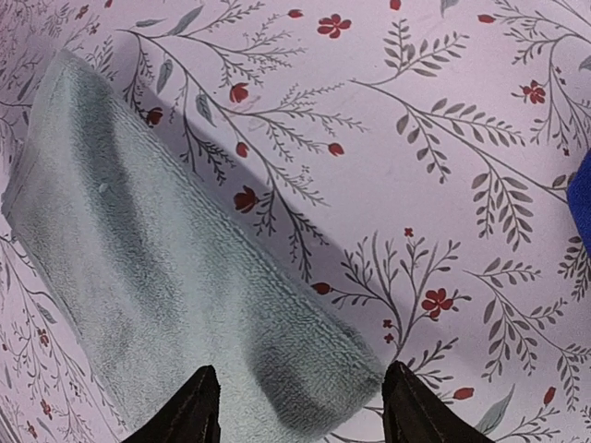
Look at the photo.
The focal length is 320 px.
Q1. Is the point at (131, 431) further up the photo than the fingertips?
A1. no

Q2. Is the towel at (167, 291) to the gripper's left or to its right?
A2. left

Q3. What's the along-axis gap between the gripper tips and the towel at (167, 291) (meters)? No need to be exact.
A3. 0.05 meters

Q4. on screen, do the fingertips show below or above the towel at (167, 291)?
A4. below

